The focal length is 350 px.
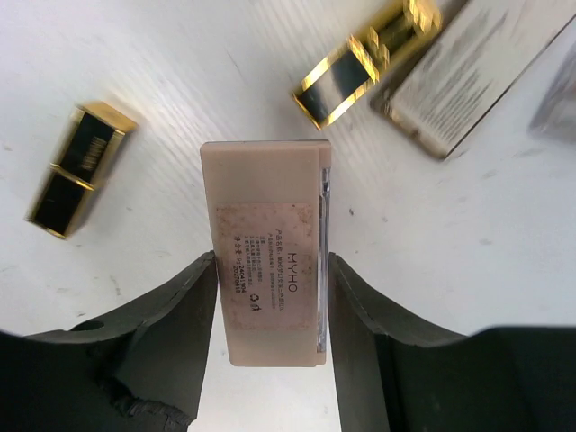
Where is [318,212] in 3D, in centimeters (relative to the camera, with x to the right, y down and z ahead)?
(1.1, -0.3, 12.9)

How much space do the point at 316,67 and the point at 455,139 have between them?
8.7 cm

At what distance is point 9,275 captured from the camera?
22.8 cm

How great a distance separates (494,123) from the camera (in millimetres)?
191

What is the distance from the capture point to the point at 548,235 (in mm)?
219

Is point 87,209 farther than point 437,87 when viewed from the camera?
Yes

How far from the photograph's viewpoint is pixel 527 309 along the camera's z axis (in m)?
0.242

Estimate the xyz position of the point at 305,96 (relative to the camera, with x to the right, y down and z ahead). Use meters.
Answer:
(0.008, -0.060, 0.169)

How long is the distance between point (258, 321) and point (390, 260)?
11.0 cm

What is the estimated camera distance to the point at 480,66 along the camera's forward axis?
0.583ft

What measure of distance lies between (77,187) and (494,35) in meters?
0.226

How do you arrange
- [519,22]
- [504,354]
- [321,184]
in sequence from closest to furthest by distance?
[504,354]
[321,184]
[519,22]

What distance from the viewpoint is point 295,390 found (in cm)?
27.1

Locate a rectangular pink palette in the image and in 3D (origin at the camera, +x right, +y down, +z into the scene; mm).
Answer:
(265, 207), at (-8, -5, 128)

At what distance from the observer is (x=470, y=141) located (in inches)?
7.67

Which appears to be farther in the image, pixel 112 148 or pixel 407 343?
pixel 112 148

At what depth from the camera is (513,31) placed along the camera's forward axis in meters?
0.172

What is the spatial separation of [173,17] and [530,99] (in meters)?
0.189
